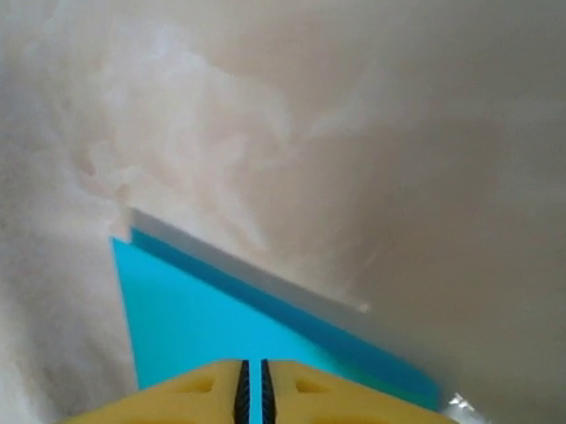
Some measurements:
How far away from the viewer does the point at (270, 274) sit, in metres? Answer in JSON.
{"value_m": 0.116}
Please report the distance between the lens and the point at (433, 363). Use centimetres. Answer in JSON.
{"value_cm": 9.4}
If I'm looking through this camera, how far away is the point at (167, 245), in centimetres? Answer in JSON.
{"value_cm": 13.9}
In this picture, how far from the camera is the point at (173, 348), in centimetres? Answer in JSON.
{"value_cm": 15.0}
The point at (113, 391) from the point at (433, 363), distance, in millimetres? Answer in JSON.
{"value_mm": 131}
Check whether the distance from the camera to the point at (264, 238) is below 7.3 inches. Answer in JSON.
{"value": true}
